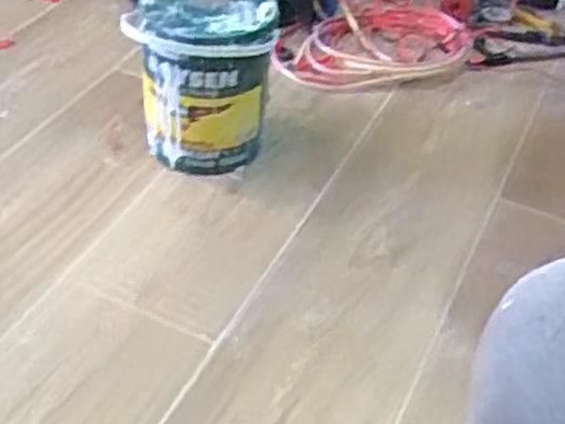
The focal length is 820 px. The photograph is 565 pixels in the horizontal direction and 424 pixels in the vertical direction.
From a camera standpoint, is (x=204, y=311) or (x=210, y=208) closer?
(x=204, y=311)

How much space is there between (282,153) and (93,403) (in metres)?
0.452

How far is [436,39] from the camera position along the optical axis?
1.363 meters

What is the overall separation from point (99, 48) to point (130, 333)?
1.795 ft

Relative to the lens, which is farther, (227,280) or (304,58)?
(304,58)

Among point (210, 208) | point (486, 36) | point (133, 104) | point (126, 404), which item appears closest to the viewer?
point (126, 404)

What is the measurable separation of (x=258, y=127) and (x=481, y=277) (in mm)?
344

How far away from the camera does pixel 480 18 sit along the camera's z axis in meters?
1.419

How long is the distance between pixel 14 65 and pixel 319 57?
470mm

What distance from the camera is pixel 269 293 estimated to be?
2.997ft

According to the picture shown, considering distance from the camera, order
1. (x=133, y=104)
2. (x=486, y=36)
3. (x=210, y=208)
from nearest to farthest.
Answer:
(x=210, y=208)
(x=133, y=104)
(x=486, y=36)

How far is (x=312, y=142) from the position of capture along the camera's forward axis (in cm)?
114.0

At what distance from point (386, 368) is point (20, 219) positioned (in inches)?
18.54

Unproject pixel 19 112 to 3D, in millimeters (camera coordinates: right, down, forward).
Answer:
(-389, -148, 1188)

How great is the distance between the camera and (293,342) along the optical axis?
87.4 centimetres

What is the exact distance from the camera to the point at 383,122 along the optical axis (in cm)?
118.9

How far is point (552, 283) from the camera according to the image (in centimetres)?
33.4

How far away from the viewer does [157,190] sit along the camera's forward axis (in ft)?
3.472

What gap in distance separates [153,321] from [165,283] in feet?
0.221

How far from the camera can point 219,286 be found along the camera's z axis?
3.159 feet

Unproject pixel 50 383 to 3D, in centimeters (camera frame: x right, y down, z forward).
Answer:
(-23.1, 17.1, 81.2)

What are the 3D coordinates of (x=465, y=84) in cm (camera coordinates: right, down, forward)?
(28.3, -19.8, 128.8)

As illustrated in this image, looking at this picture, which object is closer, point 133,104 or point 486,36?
point 133,104
